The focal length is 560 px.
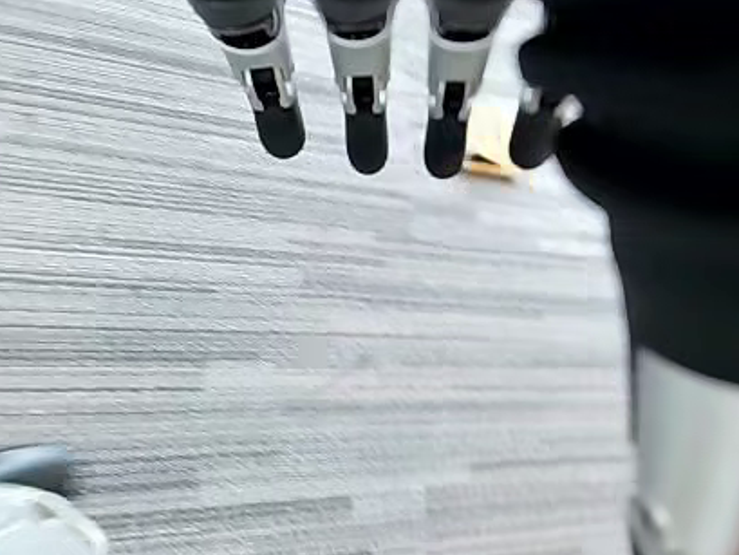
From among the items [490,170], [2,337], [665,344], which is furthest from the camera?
[490,170]

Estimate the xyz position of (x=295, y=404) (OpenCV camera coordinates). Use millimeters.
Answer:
(-76, 133, 620)

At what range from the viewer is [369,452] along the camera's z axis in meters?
0.629

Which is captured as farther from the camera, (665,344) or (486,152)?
(486,152)

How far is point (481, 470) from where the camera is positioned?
2.150ft

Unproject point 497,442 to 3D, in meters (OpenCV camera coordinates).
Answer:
(0.154, 0.197, 0.667)

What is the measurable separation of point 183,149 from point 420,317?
321 mm

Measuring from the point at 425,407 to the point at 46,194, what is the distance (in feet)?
1.459

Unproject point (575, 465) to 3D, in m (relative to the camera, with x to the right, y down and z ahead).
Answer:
(0.258, 0.237, 0.688)

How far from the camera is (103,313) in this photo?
0.594m

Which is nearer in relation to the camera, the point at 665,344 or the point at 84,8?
the point at 665,344

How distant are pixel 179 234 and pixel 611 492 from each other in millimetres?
600

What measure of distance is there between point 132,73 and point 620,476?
0.751 m

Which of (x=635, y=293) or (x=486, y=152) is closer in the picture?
(x=635, y=293)

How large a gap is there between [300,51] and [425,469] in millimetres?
519

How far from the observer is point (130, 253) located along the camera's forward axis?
2.004ft

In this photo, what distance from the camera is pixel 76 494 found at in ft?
1.833

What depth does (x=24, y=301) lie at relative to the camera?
581mm

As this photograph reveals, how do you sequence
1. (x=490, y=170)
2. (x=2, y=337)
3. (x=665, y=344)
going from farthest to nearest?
(x=490, y=170) → (x=2, y=337) → (x=665, y=344)

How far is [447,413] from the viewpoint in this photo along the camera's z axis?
0.659m

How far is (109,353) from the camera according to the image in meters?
0.589

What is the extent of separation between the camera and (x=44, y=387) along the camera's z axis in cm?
57.1

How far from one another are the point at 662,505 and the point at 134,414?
0.585 m
